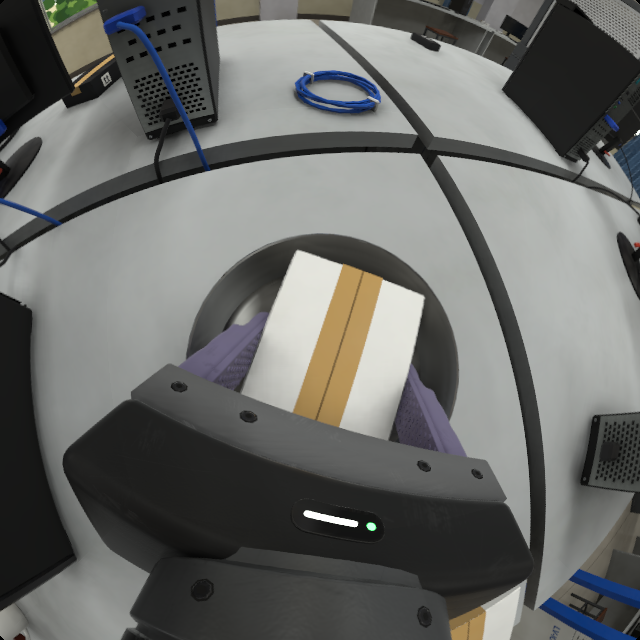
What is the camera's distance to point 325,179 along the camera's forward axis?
10.26 inches

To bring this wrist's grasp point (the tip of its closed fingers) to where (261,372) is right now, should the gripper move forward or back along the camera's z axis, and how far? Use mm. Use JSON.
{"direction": "back", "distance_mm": 40}

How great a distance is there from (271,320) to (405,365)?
0.083 metres

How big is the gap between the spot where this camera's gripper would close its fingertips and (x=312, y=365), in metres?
0.038

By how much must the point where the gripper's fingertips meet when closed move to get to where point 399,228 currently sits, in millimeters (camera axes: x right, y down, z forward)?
(71, -114, 70)

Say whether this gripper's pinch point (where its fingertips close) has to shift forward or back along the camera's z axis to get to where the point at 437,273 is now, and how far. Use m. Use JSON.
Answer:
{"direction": "forward", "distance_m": 0.061}

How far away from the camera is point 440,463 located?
0.067 metres

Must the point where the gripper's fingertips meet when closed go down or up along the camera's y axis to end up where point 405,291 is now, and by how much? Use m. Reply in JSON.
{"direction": "up", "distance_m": 0.041}

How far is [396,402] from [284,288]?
0.094 meters

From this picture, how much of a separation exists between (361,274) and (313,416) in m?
0.089

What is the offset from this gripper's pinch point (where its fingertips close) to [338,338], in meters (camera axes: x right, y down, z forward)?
(0.002, -0.012, -0.031)

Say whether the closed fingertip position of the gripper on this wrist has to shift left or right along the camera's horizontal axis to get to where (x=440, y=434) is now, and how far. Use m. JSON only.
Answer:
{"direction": "right", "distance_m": 0.043}

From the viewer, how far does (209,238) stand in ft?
0.751

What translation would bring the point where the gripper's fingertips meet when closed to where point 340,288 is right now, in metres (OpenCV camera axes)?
(0.004, -0.041, -0.022)

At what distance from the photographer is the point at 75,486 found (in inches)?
1.15

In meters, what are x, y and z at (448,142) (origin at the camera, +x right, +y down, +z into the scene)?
(0.199, -0.275, 0.325)

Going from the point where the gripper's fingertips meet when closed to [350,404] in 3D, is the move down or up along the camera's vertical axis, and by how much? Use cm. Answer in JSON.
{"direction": "down", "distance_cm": 2.4}

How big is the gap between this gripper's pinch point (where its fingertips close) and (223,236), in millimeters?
147

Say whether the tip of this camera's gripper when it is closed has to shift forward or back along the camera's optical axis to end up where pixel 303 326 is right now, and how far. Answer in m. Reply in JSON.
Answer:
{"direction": "back", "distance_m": 0.030}

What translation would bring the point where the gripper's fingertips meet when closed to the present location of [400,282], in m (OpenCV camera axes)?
(0.051, -0.050, 0.009)
